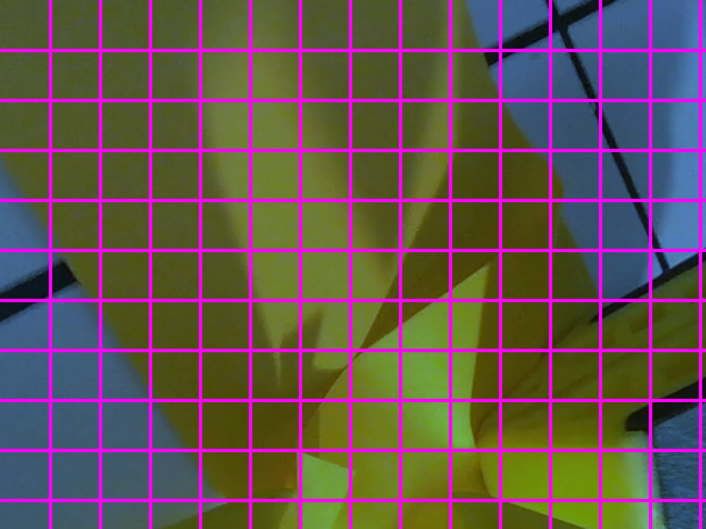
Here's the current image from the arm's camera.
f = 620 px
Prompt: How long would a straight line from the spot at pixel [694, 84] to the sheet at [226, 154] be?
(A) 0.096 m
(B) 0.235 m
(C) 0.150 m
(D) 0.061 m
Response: (C) 0.150 m

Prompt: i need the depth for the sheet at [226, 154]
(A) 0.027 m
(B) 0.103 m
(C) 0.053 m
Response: (B) 0.103 m

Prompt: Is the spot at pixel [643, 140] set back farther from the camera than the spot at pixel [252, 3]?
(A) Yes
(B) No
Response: (A) Yes

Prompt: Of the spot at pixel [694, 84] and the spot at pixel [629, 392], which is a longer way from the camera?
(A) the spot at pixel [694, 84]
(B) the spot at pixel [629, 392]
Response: (A) the spot at pixel [694, 84]

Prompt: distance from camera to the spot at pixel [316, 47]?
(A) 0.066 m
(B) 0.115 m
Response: (B) 0.115 m

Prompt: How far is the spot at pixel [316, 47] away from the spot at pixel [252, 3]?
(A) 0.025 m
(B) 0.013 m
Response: (B) 0.013 m

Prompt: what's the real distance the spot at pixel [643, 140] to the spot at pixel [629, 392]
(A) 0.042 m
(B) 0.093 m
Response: (B) 0.093 m

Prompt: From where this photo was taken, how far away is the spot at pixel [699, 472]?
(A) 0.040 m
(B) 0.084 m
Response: (B) 0.084 m

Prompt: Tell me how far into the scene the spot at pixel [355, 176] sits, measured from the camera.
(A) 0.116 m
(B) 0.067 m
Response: (A) 0.116 m

